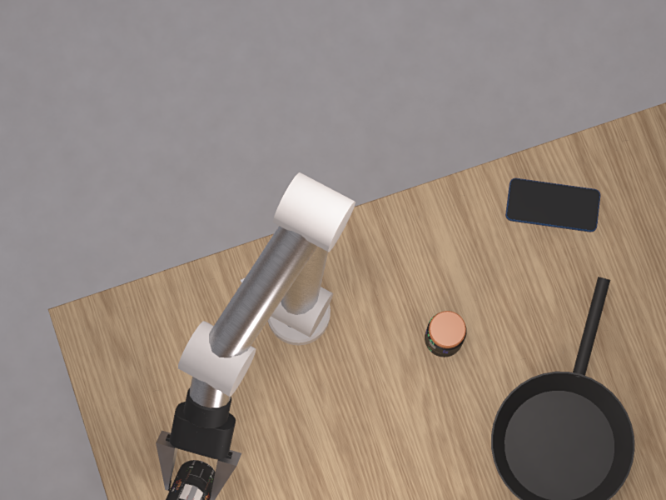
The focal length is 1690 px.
1. Distance from camera: which is greater, the point at column 258, row 232 or the pan at column 564, row 430?
point at column 258, row 232
2. Tell me: the point at column 142, row 4 or the jar at column 445, row 333, which is nearer the camera?
jar at column 445, row 333
3. Determine whether the point at column 491, row 67 or the phone at column 553, row 205 is closer to the camera.
phone at column 553, row 205
4. So which is further, the point at column 502, row 97 or the point at column 390, row 277?
point at column 502, row 97
